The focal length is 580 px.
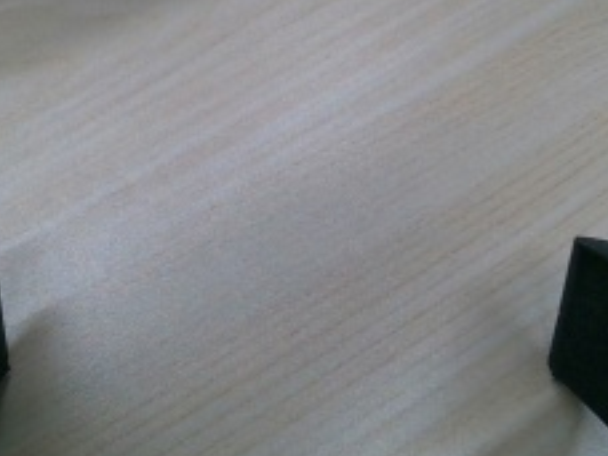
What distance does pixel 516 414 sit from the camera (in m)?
0.113

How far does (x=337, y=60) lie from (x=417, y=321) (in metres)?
0.069

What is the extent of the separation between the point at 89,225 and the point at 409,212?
2.73 inches

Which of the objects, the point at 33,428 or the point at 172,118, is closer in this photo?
the point at 33,428

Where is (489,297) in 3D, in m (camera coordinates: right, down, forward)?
(0.037, 0.014, 0.123)

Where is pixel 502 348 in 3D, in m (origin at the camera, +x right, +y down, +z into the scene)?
(0.038, 0.023, 0.119)

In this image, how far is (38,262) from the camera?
113 mm

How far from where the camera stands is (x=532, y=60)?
6.14 inches

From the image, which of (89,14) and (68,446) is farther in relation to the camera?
(89,14)

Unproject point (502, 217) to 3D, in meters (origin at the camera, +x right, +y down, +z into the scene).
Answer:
(0.042, -0.002, 0.133)

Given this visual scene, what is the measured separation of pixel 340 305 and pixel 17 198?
73 millimetres

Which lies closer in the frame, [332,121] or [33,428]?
[33,428]

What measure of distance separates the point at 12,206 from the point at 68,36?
0.051 metres

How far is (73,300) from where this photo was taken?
11.1 centimetres

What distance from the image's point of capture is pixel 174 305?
0.113 meters

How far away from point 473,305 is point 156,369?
64 mm

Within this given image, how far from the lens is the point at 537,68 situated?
0.508ft

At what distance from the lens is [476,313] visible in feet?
0.398

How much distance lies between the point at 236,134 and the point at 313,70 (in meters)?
0.028

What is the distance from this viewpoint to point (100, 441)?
10.0 centimetres

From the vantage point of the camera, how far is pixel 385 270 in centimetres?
12.3
